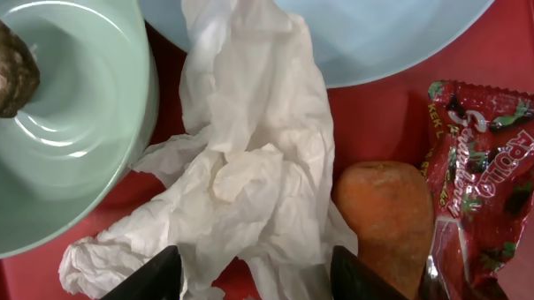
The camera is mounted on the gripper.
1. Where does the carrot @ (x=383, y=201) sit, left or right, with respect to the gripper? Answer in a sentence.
The answer is right.
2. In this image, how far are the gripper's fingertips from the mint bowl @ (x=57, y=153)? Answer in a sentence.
Distance is 4.1 inches.
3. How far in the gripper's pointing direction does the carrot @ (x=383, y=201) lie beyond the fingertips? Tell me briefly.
Roughly 0.5 inches.
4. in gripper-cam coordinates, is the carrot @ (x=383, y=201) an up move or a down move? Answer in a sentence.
Nudge it up.
